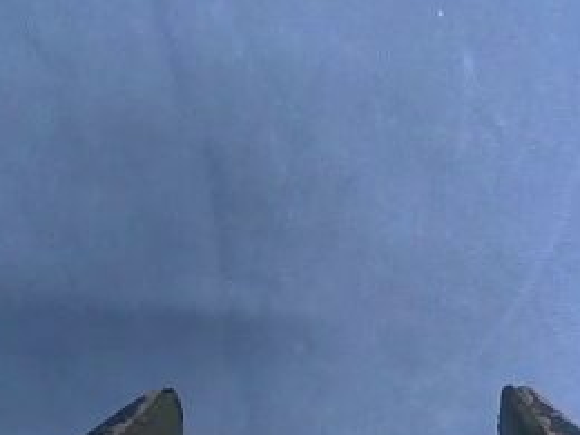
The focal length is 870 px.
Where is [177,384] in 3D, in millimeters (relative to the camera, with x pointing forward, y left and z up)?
(189, 24, -36)

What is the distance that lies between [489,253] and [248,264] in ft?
0.197

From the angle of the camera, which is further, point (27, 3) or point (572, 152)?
point (572, 152)

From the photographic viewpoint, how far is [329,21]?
19.0cm

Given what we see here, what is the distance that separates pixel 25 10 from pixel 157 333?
0.226ft

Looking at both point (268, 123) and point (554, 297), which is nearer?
point (268, 123)

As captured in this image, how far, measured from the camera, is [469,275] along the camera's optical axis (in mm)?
208

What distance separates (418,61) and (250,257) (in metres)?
0.058

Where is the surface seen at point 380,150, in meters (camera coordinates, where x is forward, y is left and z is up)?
(0.197, -0.021, 0.015)

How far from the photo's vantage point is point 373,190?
0.649ft

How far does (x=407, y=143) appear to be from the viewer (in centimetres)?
19.9

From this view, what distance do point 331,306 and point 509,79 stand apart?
0.069 metres

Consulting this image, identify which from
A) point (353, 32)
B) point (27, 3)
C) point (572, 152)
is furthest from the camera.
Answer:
point (572, 152)

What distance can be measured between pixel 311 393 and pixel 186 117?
68 millimetres

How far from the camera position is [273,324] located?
0.194 metres

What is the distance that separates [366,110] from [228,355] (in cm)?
6.2

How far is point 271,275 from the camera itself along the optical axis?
0.193 m

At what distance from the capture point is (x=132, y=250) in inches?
7.22

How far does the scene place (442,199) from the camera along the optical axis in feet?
0.667

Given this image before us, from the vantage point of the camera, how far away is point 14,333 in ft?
0.584

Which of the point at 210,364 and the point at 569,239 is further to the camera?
the point at 569,239

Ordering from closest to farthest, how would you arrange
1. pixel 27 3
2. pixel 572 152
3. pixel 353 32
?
pixel 27 3
pixel 353 32
pixel 572 152

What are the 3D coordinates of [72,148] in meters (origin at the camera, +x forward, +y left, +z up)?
(0.177, 0.042, 0.013)
